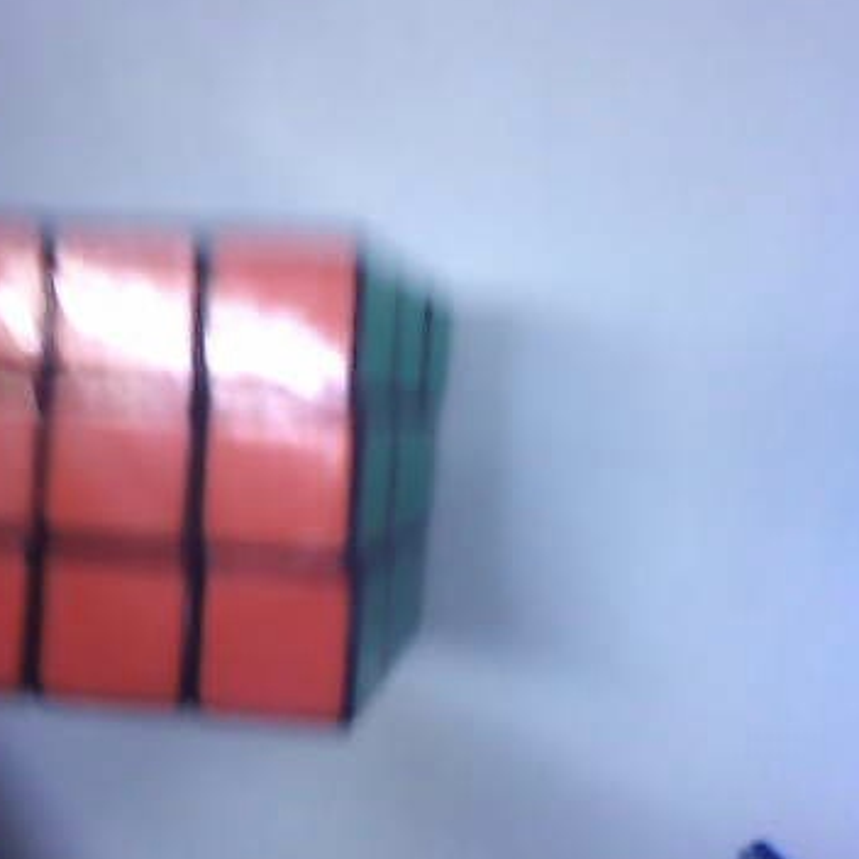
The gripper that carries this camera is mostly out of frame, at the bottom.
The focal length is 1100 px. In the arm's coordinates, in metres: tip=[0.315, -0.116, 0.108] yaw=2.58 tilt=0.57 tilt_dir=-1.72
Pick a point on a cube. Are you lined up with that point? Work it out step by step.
Cube: pixel (140, 467)
Going straight down, the gripper lands at: (493, 655)
Offset right in the picture ≈ -0.031 m
Offset up in the picture ≈ 0.032 m
Picture right, in the arm's axes = (cos(yaw), sin(yaw)) = (cos(2.58), sin(2.58)) = (-0.846, 0.533)
Picture up, in the arm's axes = (-sin(yaw), cos(yaw)) = (-0.533, -0.846)
Move = offset right × picture right + offset up × picture up = -0.031 × (-0.846, 0.533) + 0.032 × (-0.533, -0.846) = (0.009, -0.044) m
Target = tip + move = (0.315, -0.116) + (0.009, -0.044) = (0.324, -0.160) m
Distance to move = √(0.009² + (-0.044)²) = 0.045 m
Lined up (within 0.02 m)? 0.045 ≥ 0.02, so no
